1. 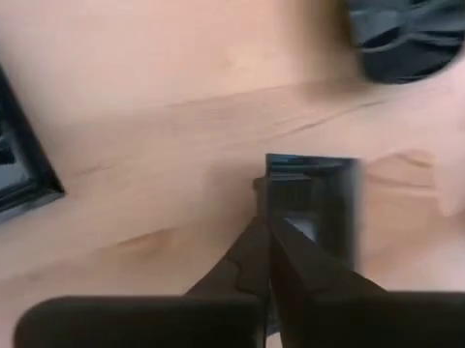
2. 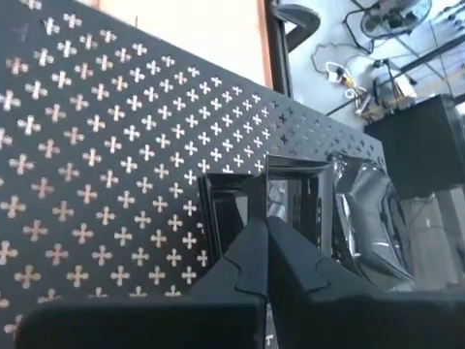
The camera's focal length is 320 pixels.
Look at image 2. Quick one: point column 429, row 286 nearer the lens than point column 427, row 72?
Yes.
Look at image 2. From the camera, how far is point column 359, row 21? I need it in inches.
113.8
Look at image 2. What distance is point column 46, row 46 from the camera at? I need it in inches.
5.2
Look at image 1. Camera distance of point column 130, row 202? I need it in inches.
4.6
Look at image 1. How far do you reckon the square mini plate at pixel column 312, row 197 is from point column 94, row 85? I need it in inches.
3.7
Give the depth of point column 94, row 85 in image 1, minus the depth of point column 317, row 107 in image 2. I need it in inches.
-78.5
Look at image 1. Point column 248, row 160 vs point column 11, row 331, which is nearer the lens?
point column 11, row 331
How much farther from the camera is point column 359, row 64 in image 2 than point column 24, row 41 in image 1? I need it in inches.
102.0
